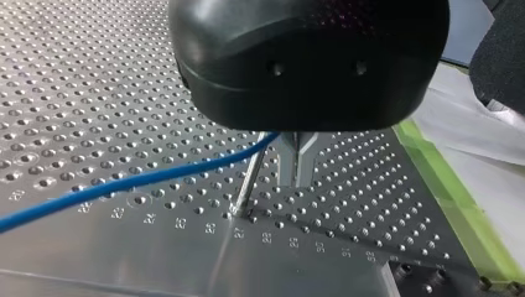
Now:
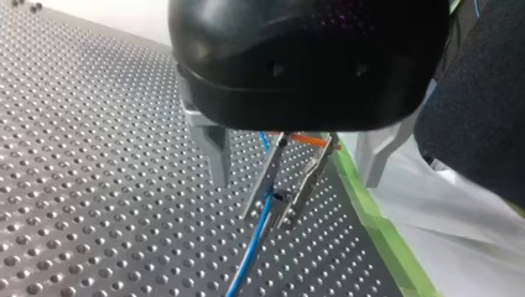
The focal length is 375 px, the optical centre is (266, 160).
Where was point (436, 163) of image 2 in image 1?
[493, 105]
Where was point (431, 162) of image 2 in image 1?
[487, 103]
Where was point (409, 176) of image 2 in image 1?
[460, 112]
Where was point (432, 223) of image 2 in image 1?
[481, 150]
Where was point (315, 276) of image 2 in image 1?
[344, 179]
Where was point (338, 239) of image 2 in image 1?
[373, 153]
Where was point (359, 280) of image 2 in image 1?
[391, 186]
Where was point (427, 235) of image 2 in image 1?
[473, 159]
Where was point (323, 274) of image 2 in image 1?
[353, 178]
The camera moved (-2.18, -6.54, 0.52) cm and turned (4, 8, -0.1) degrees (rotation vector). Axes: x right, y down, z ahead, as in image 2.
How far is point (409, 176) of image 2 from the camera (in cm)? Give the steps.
Match in image 1: (460, 112)
Lens distortion: small
Corrected for the turn = (460, 112) rotated by (-4, -8, 0.1) degrees = (397, 141)
Parallax in y = 141 - 176 = -35 px
Pixels from centre = 141 - 160 = -19 px
Depth = (focal length × move down - pixels from centre × move ahead) / parallax = (375 × (-6.54) - (-19) × 0.52) / (-35) = (-2452.5 - (-9.88)) / (-35) = -2442.62 / (-35) = 69.8 cm
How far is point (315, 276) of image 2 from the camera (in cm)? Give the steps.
Match in image 1: (344, 179)
Lens distortion: small
Corrected for the turn = (344, 179) rotated by (-4, -8, 0.1) degrees = (291, 205)
Parallax in y = 205 - 276 = -71 px
Pixels from centre = 205 - 160 = 45 px
Depth = (focal length × move down - pixels from centre × move ahead) / parallax = (375 × (-6.54) - 45 × 0.52) / (-71) = (-2452.5 - 23.4) / (-71) = -2475.9 / (-71) = 34.9 cm
